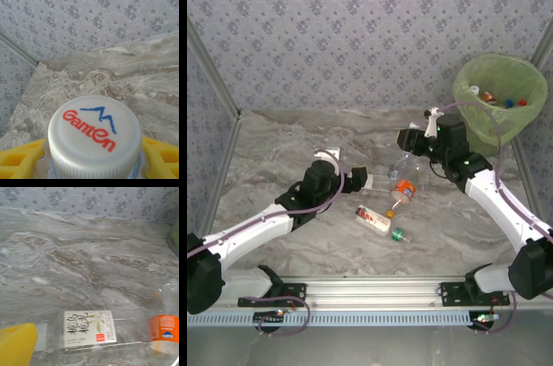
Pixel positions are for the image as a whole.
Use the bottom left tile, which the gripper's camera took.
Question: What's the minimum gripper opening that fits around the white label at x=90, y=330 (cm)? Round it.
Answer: 6 cm

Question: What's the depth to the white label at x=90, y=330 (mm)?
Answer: 231 mm

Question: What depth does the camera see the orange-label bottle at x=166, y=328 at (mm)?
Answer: 257 mm

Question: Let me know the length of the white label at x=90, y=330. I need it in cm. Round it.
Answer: 8 cm

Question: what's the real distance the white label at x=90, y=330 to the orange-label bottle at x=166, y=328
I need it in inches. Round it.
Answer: 5 in

